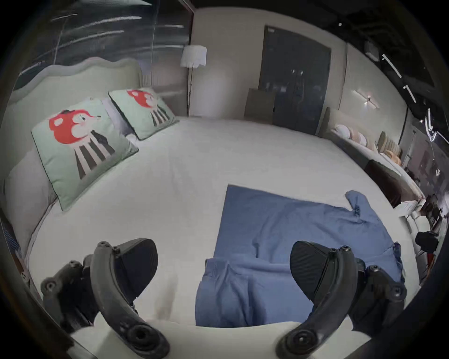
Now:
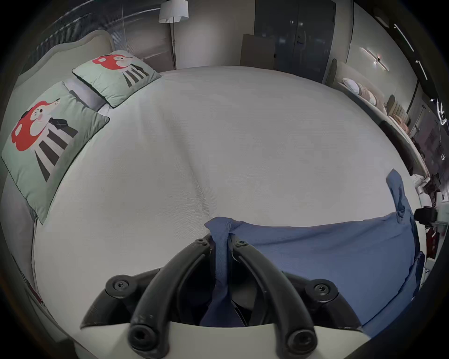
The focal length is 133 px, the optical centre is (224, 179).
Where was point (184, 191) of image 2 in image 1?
[200, 207]
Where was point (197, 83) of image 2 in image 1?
[208, 136]
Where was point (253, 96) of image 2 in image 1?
[248, 152]
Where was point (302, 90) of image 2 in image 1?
[288, 145]
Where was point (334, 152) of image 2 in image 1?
[299, 192]
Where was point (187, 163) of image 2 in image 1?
[202, 193]
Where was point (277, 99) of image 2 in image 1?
[265, 154]
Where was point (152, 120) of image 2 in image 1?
[176, 160]
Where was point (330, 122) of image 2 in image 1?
[304, 171]
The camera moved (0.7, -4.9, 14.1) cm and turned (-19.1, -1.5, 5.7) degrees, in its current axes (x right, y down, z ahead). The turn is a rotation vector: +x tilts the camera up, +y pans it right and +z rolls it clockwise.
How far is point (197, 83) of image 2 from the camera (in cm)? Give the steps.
In image 1: (208, 136)
Lens distortion: too large to triangulate
Estimated depth ≈ 45.2 cm
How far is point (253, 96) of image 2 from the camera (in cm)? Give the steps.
In image 1: (248, 152)
Lens distortion: too large to triangulate
Estimated depth ≈ 35.6 cm
